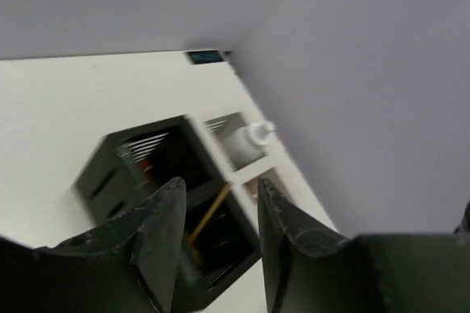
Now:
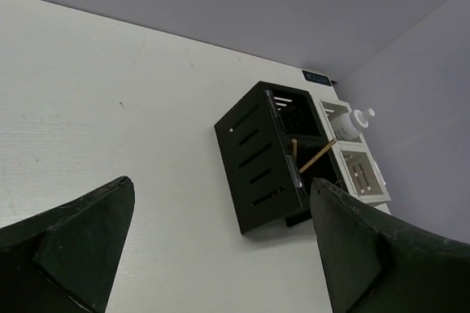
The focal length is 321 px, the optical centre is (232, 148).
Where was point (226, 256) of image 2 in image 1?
out of view
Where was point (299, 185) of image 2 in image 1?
[192, 278]
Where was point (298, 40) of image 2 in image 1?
[167, 22]
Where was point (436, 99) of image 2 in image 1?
[338, 62]
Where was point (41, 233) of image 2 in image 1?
on the gripper
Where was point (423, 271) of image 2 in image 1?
on the gripper
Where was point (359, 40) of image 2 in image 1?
[243, 4]
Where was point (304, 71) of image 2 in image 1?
[188, 53]
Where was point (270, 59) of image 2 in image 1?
[139, 52]
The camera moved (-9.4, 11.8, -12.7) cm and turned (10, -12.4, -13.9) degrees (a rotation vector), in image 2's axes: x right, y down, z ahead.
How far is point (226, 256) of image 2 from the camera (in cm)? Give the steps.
Match in image 1: out of view, so can't triangulate
Depth ~ 44.7 cm
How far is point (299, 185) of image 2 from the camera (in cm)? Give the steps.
Match in image 1: (192, 278)
Lens distortion: small
Without the rotation = (192, 278) rotated by (-10, 12.4, 13.9) degrees = (221, 340)
Shift in y = 340 - 185 = 155 px
Pixels from centre = 340 - 148 = 192 px
Depth = (focal length * move down - pixels from centre * move ahead) / shift = (321 * 11.8 - 192 * (-12.7)) / 155 = (3787.8 - (-2438.4)) / 155 = 6226.2 / 155 = 40.2 cm
